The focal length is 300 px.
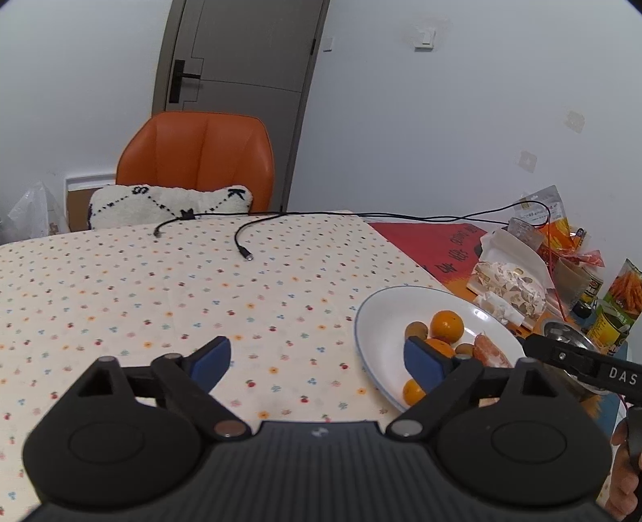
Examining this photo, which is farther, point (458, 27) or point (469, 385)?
point (458, 27)

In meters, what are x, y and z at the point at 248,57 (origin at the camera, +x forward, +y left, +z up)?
(1.327, 0.389, 1.105)

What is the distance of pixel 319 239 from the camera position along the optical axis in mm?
493

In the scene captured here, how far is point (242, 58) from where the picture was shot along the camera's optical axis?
1311mm

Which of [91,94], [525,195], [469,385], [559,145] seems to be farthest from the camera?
[91,94]

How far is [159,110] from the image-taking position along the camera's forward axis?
1.243 metres

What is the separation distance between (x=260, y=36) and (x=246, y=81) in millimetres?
282

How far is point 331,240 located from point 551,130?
0.714 m

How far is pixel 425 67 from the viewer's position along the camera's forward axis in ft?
3.028

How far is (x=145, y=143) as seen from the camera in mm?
718

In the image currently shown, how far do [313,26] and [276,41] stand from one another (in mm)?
255

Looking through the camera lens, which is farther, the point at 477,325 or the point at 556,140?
the point at 556,140

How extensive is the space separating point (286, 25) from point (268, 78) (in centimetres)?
35.4

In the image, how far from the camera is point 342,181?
56.40 inches

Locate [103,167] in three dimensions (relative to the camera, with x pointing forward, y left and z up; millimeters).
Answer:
(1226, 1140, 501)

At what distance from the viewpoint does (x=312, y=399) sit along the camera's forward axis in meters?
0.231

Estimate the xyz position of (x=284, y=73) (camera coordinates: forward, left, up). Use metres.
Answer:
(1.476, 0.209, 1.073)

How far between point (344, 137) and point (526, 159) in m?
0.895

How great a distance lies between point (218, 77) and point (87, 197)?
91.9cm

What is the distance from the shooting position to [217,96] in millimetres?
1369

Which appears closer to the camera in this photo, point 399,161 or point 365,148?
point 399,161

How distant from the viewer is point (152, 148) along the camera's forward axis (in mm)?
735

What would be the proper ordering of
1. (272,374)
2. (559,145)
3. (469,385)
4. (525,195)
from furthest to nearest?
(525,195) > (559,145) > (272,374) > (469,385)
